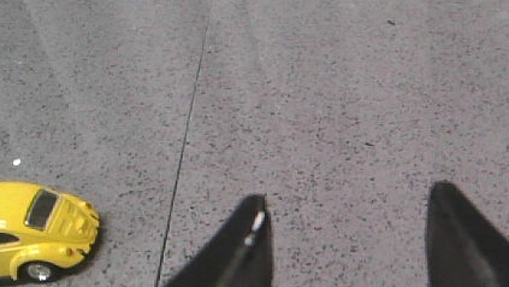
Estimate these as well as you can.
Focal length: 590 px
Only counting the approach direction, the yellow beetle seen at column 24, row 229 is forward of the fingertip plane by 151 mm.
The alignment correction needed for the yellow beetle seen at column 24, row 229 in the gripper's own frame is 162 mm left and 107 mm down.
